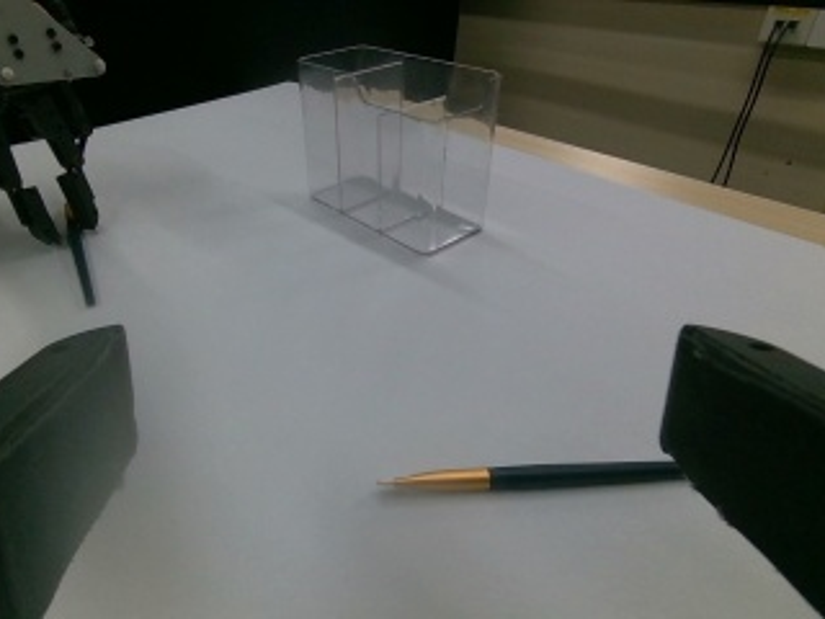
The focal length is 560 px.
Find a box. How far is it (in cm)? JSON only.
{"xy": [411, 145], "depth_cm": 32.0}
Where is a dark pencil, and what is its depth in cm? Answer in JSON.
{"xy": [586, 473], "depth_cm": 20.9}
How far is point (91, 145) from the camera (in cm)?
55.7
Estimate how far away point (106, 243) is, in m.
0.383
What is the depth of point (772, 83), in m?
1.162
